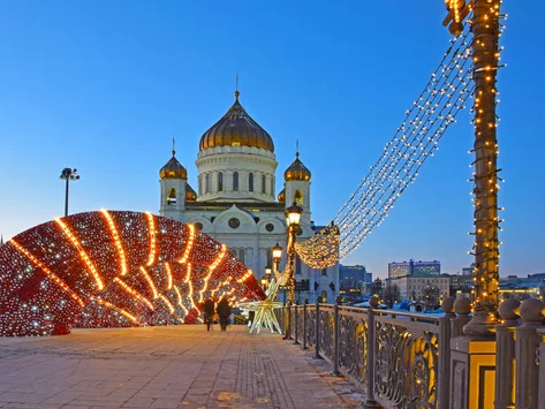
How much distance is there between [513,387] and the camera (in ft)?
13.1

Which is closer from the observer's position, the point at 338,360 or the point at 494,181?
the point at 494,181

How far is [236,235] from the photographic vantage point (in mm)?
73542

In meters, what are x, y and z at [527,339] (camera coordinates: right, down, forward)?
(1.42, 0.75, 3.66)

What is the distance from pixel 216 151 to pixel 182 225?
54.0 meters

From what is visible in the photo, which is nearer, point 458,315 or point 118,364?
point 458,315

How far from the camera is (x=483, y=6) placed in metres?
5.58

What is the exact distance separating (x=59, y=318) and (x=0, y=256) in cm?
241

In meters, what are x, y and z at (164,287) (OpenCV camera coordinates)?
(-4.21, 3.22, 25.30)

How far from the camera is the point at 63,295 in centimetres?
1840

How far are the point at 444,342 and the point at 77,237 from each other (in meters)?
15.3

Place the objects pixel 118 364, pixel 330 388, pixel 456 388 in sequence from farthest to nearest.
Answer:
1. pixel 118 364
2. pixel 330 388
3. pixel 456 388

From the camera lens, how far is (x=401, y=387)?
5.85 meters

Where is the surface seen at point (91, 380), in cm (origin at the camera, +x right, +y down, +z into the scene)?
(-248, 242, 890)

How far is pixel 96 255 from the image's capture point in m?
19.0

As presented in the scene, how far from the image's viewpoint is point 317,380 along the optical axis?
372 inches

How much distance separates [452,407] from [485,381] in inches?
14.3

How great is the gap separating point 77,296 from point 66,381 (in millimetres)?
10625

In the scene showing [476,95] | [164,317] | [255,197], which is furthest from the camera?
[255,197]

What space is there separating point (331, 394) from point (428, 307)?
39132 mm

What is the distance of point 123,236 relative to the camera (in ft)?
64.4

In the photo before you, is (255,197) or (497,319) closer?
(497,319)

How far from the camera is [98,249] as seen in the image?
1905 centimetres
